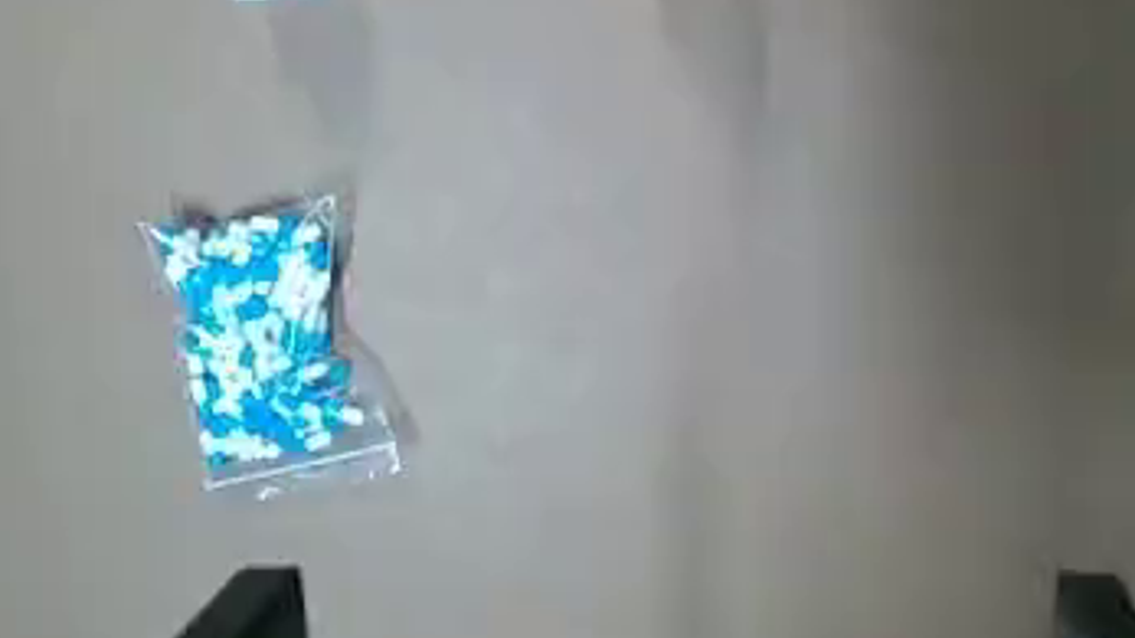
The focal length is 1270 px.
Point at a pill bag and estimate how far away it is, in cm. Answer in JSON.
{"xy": [286, 410], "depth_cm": 58.6}
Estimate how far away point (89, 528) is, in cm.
60.5
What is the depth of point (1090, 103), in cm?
57.2
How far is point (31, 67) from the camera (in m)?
0.566
